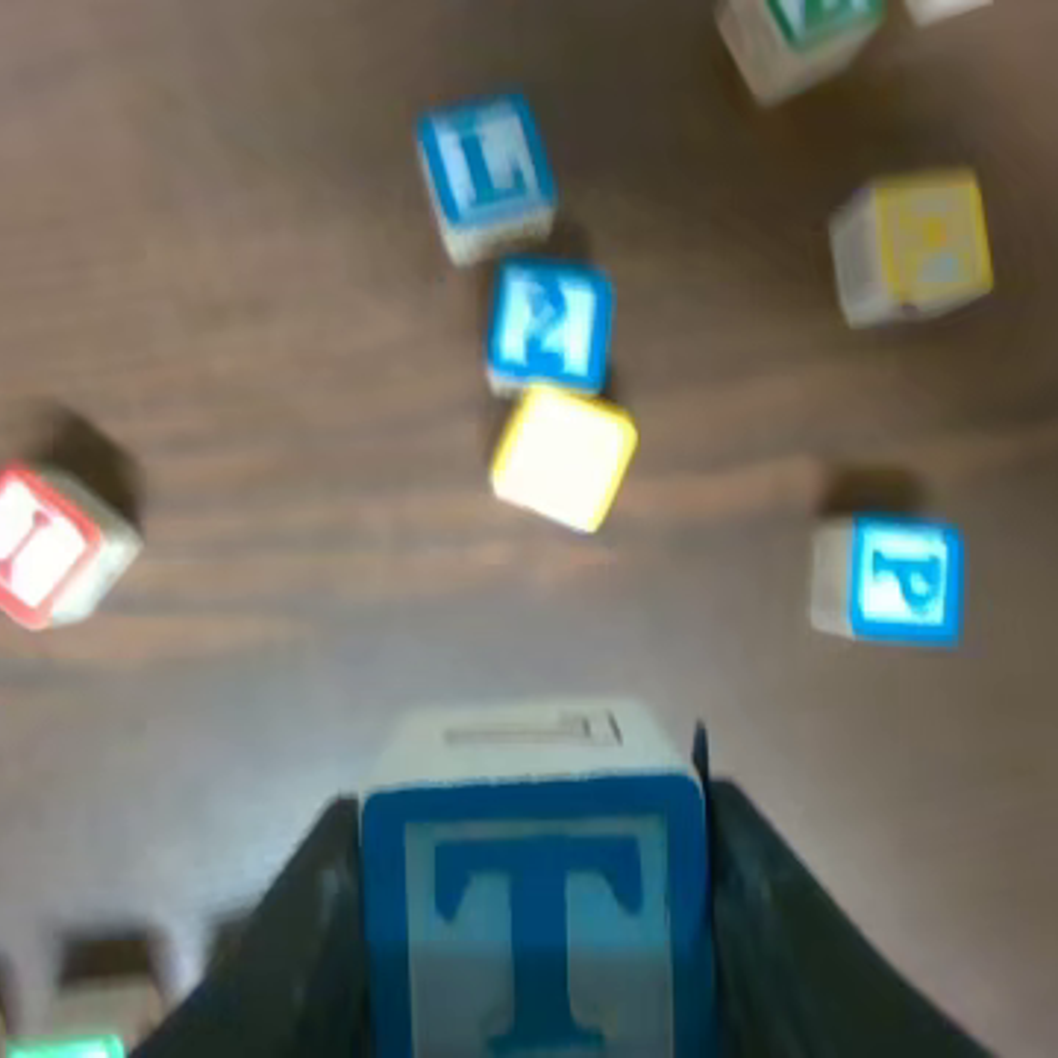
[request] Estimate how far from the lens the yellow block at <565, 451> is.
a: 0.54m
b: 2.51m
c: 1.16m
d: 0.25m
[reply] d
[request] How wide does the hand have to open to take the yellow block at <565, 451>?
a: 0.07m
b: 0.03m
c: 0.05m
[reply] b
